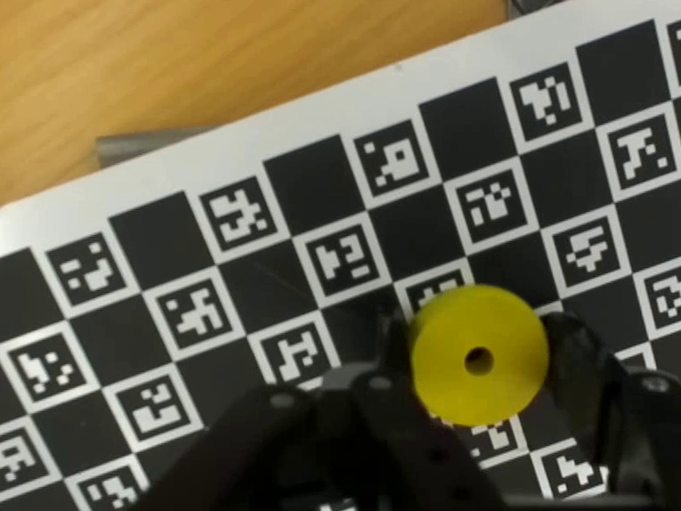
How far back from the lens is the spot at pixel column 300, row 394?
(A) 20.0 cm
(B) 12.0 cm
B
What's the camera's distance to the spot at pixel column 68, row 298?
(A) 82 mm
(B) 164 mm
B
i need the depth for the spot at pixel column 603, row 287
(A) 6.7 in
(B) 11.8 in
A
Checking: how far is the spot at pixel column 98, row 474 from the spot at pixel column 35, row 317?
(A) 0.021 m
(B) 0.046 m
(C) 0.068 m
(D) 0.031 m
B
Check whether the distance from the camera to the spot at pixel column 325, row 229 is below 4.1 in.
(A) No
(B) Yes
A
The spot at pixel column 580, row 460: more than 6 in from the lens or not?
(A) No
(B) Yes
B
